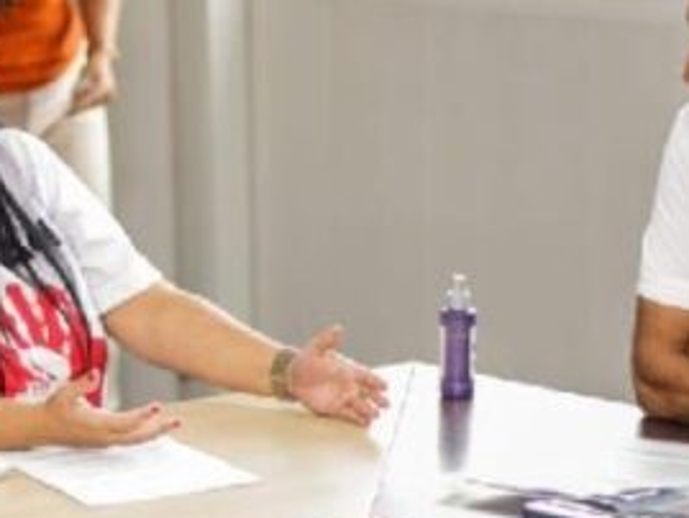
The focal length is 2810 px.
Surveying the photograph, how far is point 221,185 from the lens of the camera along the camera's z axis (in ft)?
18.1

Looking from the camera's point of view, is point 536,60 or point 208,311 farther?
point 536,60

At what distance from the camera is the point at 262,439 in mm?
3004

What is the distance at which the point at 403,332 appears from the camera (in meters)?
5.27

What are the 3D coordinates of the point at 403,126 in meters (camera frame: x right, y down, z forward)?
(0.11, -0.24, 5.19)

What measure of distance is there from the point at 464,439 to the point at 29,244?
0.56 m

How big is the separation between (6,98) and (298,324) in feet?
2.85

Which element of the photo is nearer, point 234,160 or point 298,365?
point 298,365

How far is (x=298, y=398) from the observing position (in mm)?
3136

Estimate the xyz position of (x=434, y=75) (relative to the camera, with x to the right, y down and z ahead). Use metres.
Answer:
(0.16, -0.33, 5.10)

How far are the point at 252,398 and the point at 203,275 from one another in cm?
239

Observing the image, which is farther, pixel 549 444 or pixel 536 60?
pixel 536 60

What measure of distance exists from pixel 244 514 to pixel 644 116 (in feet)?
7.02

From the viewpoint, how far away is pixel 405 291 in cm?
524

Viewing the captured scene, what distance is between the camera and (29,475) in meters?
2.82

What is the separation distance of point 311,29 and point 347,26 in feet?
0.35

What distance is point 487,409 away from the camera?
3.10m

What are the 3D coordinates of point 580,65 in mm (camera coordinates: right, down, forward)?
(397, -327, 4796)

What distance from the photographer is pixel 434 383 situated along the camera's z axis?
3238 mm

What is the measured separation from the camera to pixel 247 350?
3.19 m

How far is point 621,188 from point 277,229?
0.97 meters
